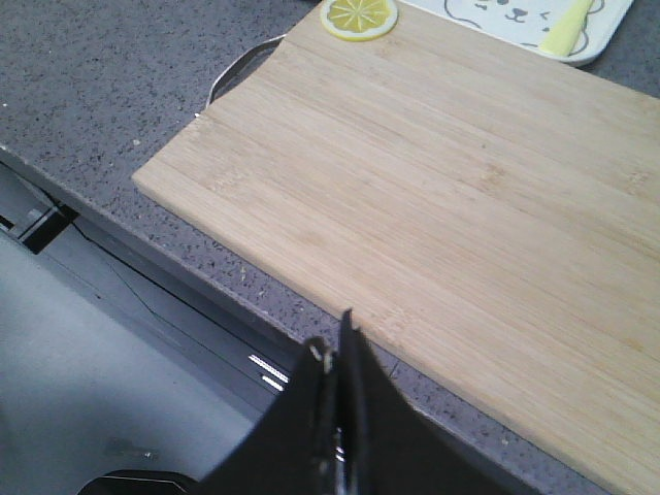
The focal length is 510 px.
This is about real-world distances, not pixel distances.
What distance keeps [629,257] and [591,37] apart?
0.20 meters

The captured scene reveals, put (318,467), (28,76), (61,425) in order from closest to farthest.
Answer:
(318,467)
(28,76)
(61,425)

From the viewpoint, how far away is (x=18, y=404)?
1.11 m

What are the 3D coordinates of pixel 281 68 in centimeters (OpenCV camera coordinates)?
(-3.3, -11.9, 36.4)

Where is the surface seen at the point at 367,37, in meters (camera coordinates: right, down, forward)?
(0.030, -0.145, 0.373)

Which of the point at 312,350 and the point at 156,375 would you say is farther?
the point at 156,375

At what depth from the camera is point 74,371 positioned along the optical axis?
113.3cm

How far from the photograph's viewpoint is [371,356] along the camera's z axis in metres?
0.10

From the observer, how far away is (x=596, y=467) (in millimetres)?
227

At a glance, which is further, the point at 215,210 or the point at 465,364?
the point at 215,210

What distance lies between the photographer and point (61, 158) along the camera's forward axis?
35.0cm

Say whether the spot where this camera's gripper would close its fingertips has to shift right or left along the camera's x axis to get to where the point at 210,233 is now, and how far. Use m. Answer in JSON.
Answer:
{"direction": "left", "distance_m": 0.073}

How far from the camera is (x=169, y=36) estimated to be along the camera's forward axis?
0.41 meters

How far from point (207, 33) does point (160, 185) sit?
16.4 cm

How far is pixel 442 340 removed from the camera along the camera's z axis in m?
0.26

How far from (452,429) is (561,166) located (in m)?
0.17

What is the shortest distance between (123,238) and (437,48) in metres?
0.26

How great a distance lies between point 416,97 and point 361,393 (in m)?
0.29

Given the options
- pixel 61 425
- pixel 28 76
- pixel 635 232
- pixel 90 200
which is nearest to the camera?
pixel 635 232

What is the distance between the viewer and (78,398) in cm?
110.3

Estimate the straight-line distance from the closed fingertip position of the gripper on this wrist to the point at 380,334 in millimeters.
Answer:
149

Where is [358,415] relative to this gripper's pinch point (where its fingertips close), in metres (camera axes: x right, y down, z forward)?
(0.002, -0.004, -0.036)

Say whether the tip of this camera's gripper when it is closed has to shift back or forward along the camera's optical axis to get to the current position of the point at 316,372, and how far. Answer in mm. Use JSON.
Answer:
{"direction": "back", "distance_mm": 23}

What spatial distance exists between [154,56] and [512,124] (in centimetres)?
27.3

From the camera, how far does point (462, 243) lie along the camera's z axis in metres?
0.28

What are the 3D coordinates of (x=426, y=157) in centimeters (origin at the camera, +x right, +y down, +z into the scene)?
(6.2, -4.9, 31.9)
